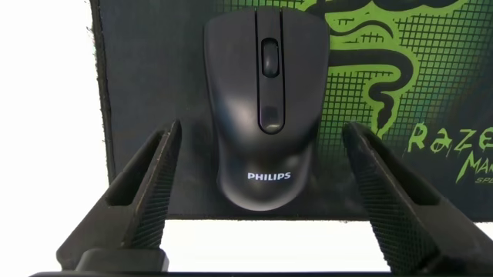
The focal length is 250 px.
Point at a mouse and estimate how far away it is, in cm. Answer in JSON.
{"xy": [266, 41], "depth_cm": 10.0}
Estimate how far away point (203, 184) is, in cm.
15.4
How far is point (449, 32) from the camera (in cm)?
13.5
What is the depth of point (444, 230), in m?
0.065
